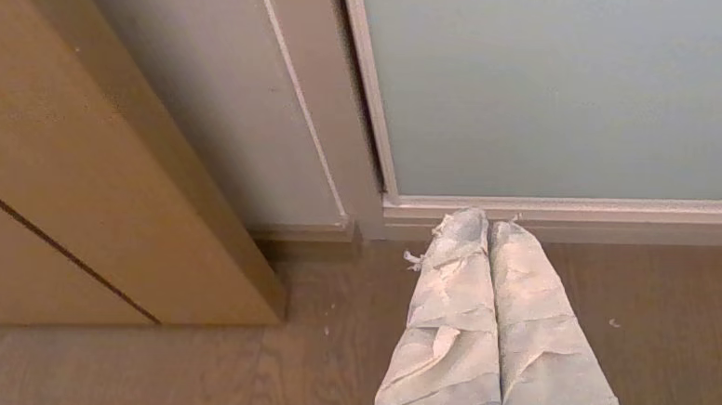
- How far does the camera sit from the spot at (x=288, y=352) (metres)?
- About 0.75 m.
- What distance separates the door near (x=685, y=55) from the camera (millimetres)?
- It's about 505 mm away.
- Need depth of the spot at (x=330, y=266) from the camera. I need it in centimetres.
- I'd estimate 81 cm.
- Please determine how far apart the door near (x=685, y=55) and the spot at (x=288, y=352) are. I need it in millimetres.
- They're about 544 mm apart.
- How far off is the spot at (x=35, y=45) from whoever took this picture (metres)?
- Its depth is about 0.36 m.
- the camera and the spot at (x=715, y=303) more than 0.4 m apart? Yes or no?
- yes
